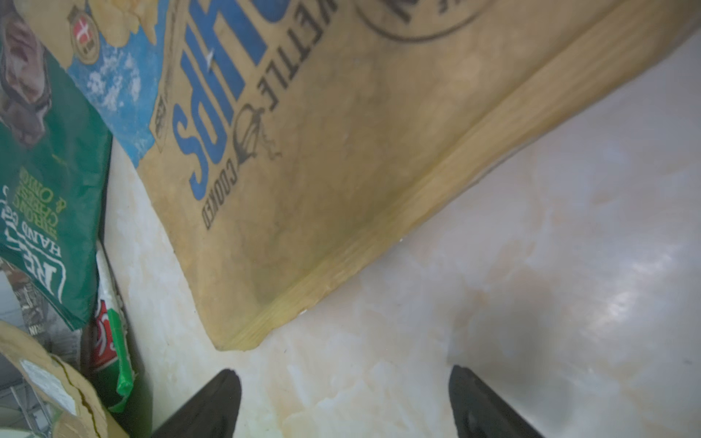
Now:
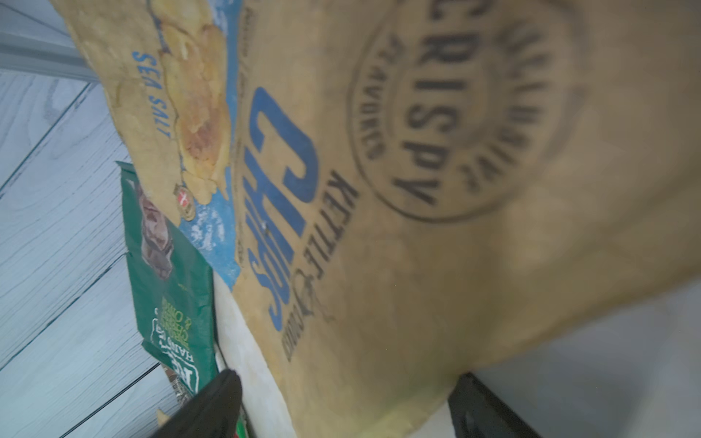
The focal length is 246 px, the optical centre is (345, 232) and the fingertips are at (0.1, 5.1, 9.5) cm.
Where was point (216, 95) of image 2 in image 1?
out of view
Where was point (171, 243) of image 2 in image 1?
[48, 98]
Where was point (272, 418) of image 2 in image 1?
[165, 323]
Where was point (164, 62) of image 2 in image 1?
out of view
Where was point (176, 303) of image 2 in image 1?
[44, 178]
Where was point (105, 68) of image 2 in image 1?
out of view
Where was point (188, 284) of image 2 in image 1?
[70, 155]
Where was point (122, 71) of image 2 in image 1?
out of view
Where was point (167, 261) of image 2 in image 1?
[37, 121]
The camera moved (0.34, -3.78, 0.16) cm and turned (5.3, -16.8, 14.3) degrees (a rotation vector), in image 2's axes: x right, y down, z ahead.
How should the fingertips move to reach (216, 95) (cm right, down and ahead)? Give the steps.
Match in image 1: out of view, so can't triangulate
Depth by eye ≈ 12.4 cm
Right of the camera ≈ -6.5 cm
Down from the camera ≈ -6.5 cm
From the fingertips = (right, down, depth) - fingertips = (-6.5, -6.5, 12.4) - (0.1, 5.1, 9.5) = (-6.6, -11.6, 2.9) cm
Between the fingers? no
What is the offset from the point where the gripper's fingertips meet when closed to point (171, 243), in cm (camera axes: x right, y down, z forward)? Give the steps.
Match in image 1: (48, 98)
Lens distortion: small, but non-square pixels can throw off triangulation
Depth by eye ≈ 25.7 cm
Right of the camera ≈ -18.3 cm
Down from the camera ≈ 1.0 cm
From the fingertips = (right, down, depth) - fingertips = (-18.3, 1.0, 25.7) - (0.1, 5.1, 9.5) = (-18.4, -4.1, 16.2) cm
Between the fingers? no
